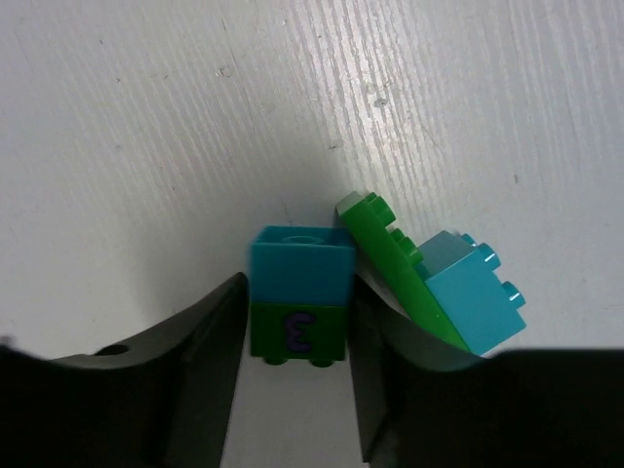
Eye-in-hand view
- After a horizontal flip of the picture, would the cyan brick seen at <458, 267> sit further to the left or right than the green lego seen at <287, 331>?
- left
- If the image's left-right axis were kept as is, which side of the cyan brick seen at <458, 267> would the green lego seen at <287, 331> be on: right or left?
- left
